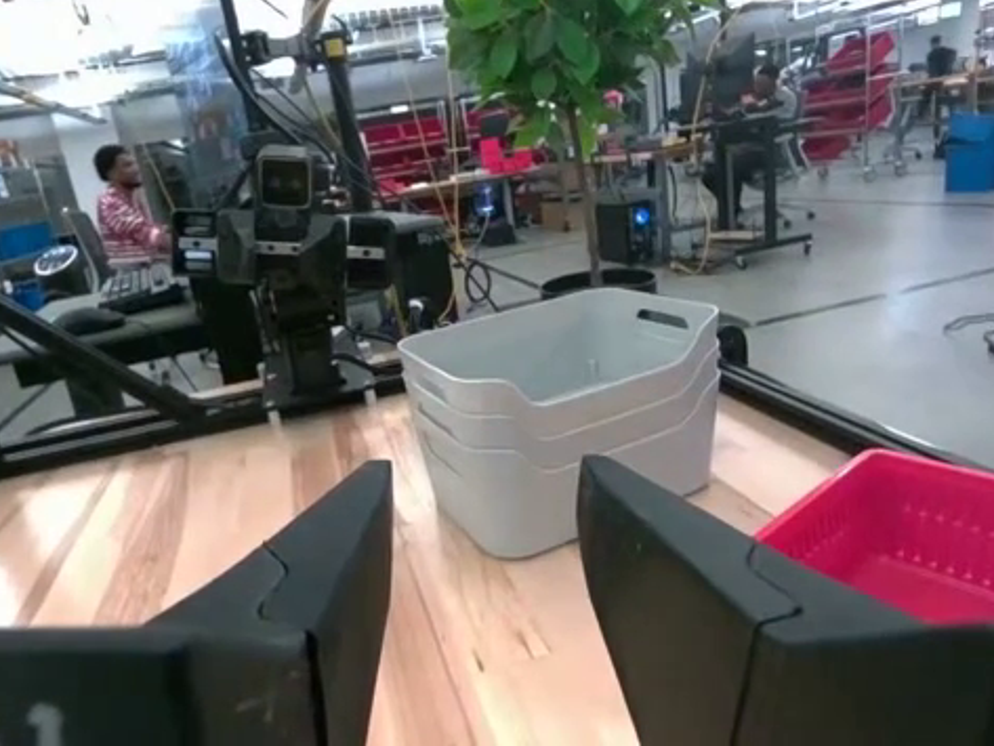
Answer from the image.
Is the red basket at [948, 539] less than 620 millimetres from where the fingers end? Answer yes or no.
yes

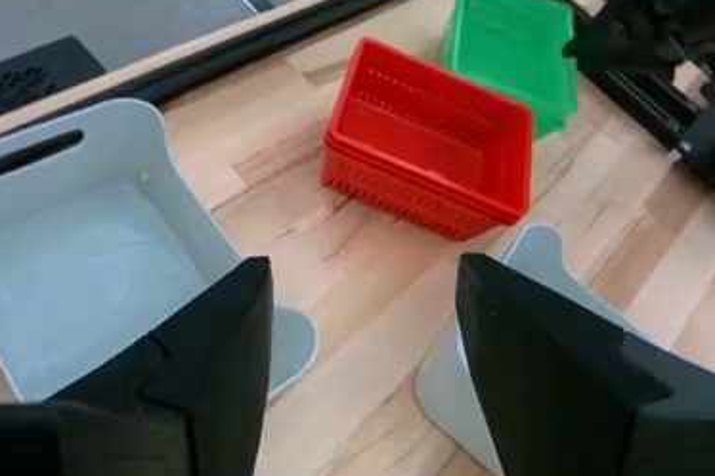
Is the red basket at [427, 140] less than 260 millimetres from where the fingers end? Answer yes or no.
no

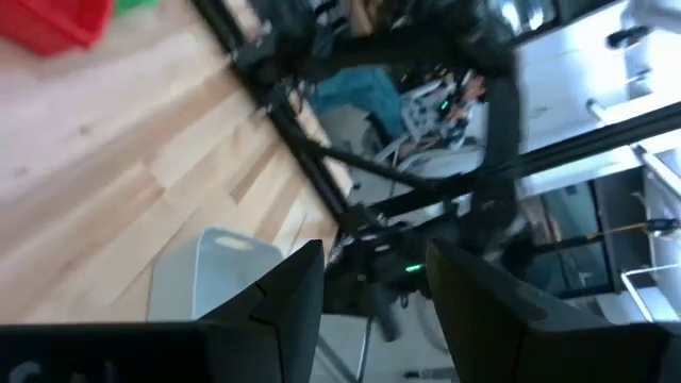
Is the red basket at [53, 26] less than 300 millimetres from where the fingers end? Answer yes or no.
no

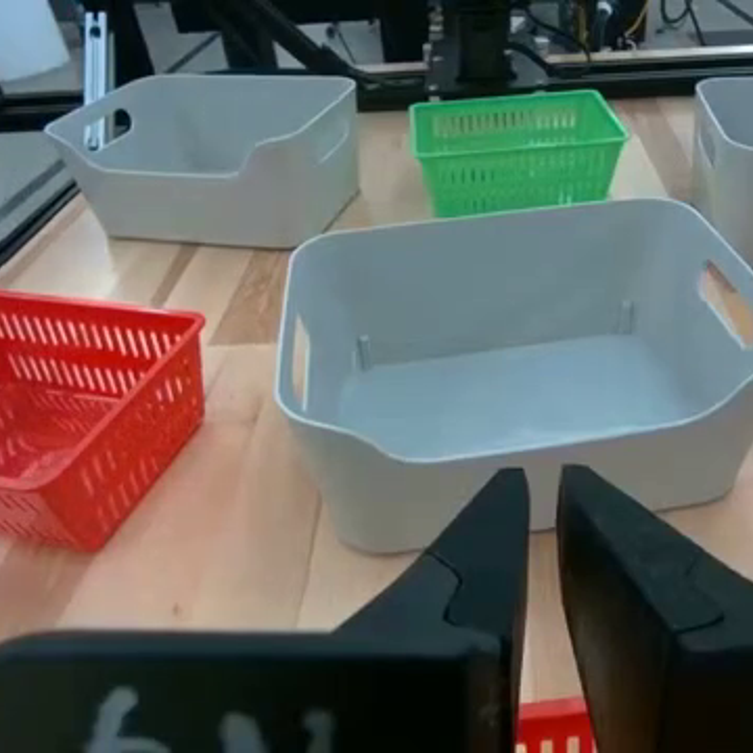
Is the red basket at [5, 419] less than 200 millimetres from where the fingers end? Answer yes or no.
no

